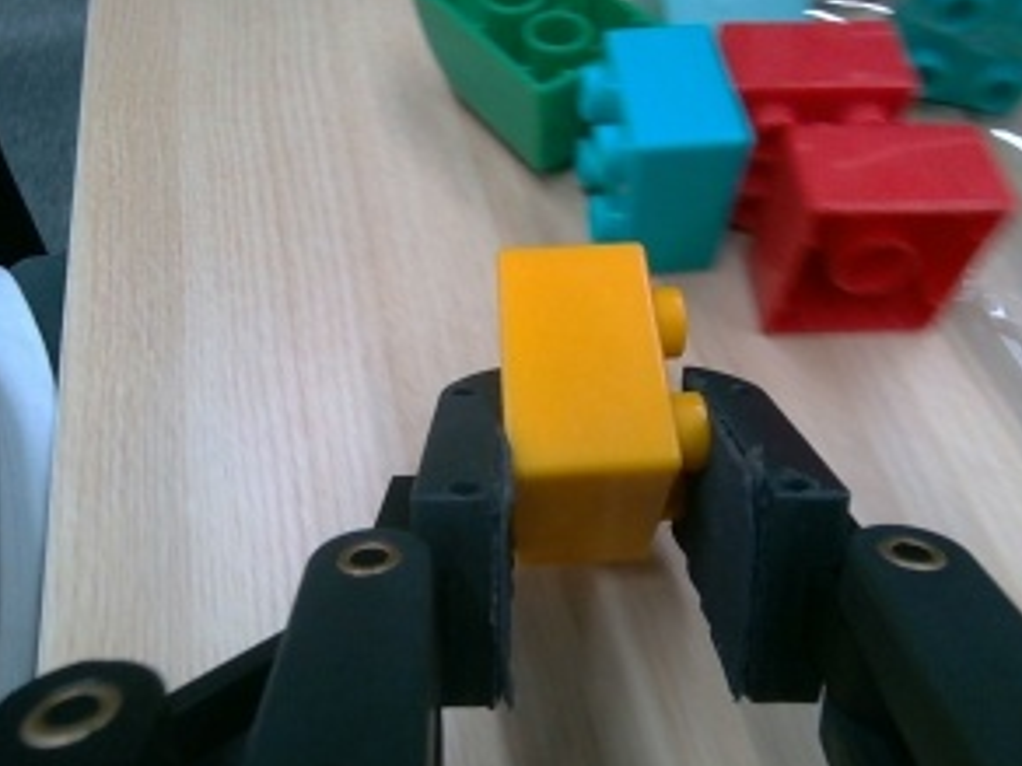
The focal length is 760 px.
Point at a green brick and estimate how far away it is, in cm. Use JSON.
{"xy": [523, 47], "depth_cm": 15.3}
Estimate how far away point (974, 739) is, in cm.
4.8
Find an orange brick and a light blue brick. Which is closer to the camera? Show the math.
Orange brick: at (586, 393), depth: about 8.5 cm
Light blue brick: at (659, 131), depth: about 12.1 cm
Depths: 8.5 < 12.1
Answer: orange brick
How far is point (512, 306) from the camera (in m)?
0.091
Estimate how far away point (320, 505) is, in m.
0.122
